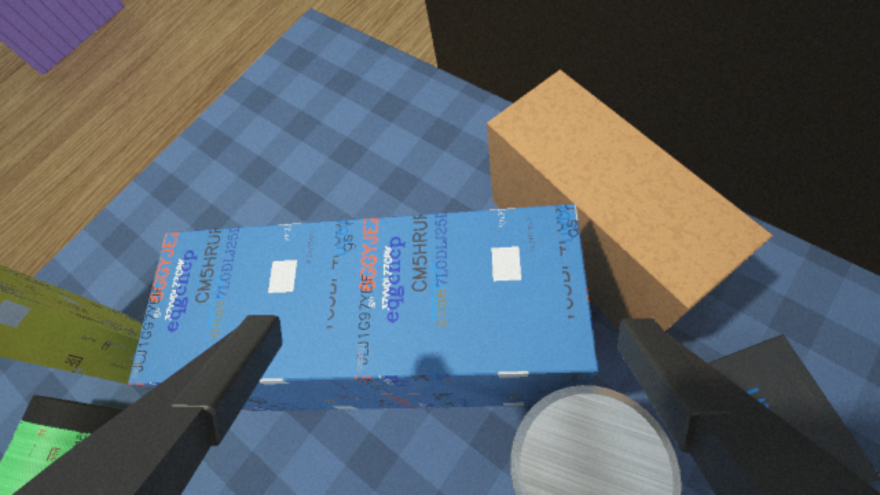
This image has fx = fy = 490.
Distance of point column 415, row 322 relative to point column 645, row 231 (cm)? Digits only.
12.8
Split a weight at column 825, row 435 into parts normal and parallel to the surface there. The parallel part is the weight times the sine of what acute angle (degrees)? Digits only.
0
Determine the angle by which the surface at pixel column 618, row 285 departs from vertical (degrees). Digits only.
0
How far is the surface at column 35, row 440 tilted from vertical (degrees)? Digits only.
85
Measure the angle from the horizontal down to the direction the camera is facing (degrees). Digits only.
65
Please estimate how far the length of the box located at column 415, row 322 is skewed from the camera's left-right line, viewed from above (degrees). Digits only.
0
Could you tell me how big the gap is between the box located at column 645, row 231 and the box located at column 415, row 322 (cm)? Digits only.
1.1
